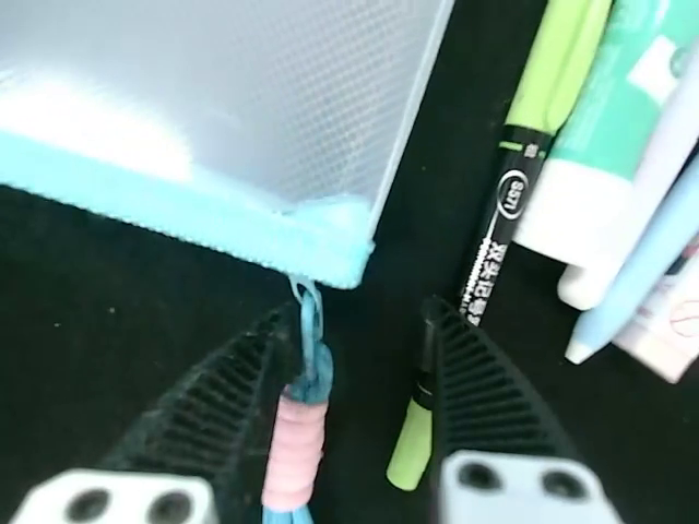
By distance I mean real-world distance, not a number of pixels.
If I drew a straight line from point <513, 230> to point <630, 308>, how long would it be? A rough figure will do.
Answer:
38mm.
How far would I have to move to get from point <287, 201> to point <274, 388> in a straight line? A rough figure will do.
Answer:
48mm.
What's the depth to point <274, 388>? A rough figure will do.
Answer:
110mm.
Is point <513, 230> more than 300mm from where the picture was taken?
Answer:
No.
how far between point <675, 116> and point <483, 163>
A rough figure will do.
Answer:
48mm.
Checking: how far is point <453, 326> from my camera right now? A rough figure will do.
Answer:
116mm.
